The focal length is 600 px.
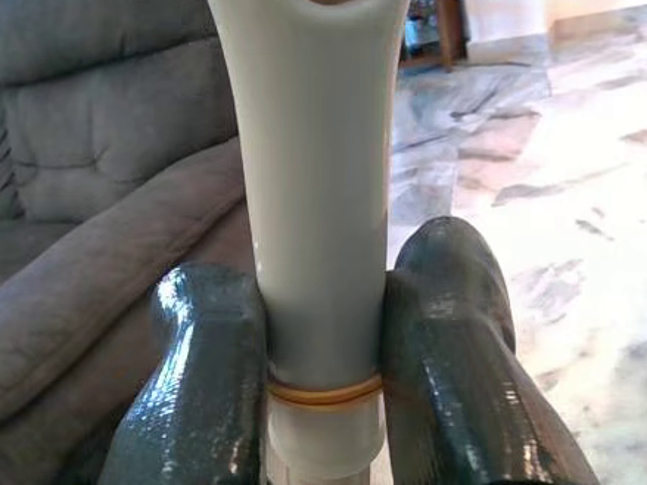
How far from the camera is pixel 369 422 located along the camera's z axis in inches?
4.12

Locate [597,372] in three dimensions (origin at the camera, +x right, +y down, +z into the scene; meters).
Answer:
(0.476, 0.227, 1.079)

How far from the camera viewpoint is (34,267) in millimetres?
849

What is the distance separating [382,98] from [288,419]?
0.055 metres

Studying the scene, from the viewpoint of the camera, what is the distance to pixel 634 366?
1069mm

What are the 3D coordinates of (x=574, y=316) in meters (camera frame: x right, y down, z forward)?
(0.489, 0.145, 1.213)

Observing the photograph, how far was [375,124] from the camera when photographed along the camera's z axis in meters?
0.080

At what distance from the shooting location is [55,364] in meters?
0.772

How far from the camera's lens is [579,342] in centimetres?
115.1

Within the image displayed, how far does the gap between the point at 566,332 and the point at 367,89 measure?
47.81 inches

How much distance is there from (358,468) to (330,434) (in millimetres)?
16

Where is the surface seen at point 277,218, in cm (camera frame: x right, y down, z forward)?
(-0.6, -0.3, 8.4)

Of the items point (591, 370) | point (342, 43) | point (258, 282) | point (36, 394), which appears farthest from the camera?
point (591, 370)

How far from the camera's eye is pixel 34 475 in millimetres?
772

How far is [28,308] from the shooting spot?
783 mm

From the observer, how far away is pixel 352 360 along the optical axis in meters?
0.095

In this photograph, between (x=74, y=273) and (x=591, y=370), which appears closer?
(x=74, y=273)

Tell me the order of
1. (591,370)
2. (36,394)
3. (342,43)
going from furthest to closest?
(591,370) > (36,394) > (342,43)

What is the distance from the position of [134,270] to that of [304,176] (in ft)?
2.629

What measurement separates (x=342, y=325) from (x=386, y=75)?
3.6 centimetres

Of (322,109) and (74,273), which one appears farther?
(74,273)

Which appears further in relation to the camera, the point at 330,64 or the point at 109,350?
the point at 109,350
